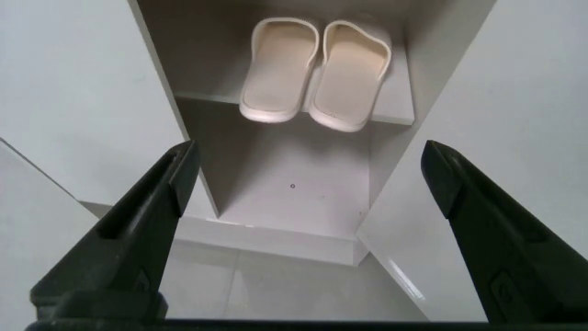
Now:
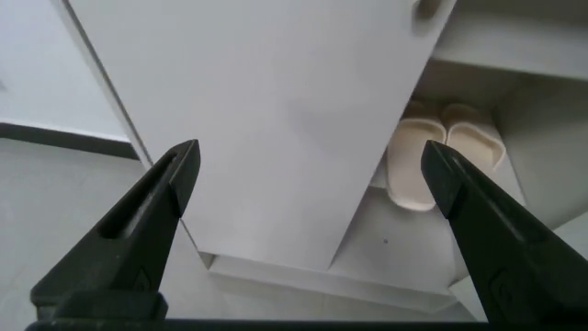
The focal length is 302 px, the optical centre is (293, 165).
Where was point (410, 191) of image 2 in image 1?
[268, 104]
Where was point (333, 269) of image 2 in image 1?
[230, 218]
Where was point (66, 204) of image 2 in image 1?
out of view
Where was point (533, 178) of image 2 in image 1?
[423, 85]
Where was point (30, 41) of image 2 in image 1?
out of view
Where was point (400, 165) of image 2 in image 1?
[262, 76]
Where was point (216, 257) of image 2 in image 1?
hidden
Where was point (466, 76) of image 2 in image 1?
out of view
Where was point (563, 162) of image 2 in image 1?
[444, 52]
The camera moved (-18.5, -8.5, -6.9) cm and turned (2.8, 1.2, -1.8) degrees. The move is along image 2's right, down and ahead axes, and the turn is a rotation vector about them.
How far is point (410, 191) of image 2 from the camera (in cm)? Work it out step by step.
Same point in image 1: (268, 104)
Lens distortion: small
Corrected for the turn = (268, 104) rotated by (-2.8, -1.2, 1.8) degrees = (264, 118)
Disparity in x = 264 - 410 = -146 px
Pixels from centre = 264 - 293 = -29 px
Depth = (focal length * move right - pixels from centre * move ahead) / disparity = (302 * (-18.5) - (-29) * (-6.9)) / (-146) = (-5587 - 200.1) / (-146) = -5787.1 / (-146) = 39.6 cm
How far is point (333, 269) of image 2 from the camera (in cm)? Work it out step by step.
Same point in image 1: (230, 218)
Lens distortion: small
Corrected for the turn = (230, 218) rotated by (-2.8, -1.2, 1.8) degrees = (221, 231)
Disparity in x = 221 - 333 = -112 px
Pixels from centre = 221 - 293 = -72 px
Depth = (focal length * move right - pixels from centre * move ahead) / disparity = (302 * (-18.5) - (-72) * (-6.9)) / (-112) = (-5587 - 496.8) / (-112) = -6083.8 / (-112) = 54.3 cm
